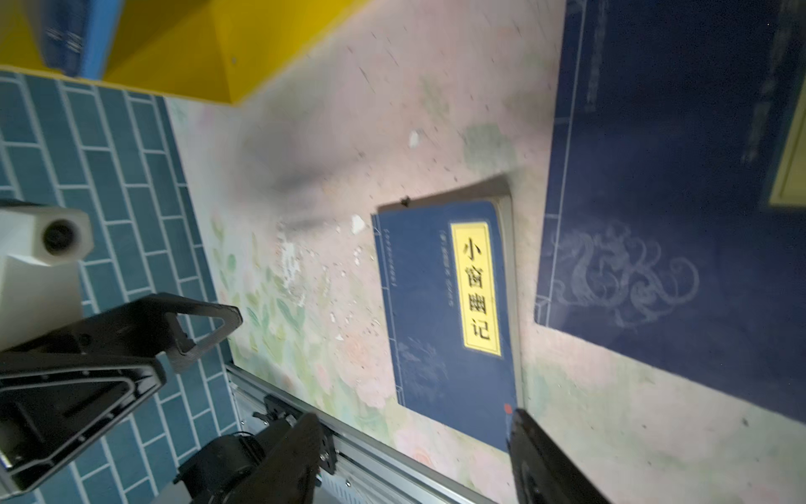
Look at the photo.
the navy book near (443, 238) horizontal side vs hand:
Right.
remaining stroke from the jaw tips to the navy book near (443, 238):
140 mm.
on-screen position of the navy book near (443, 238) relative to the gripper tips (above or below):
Above.
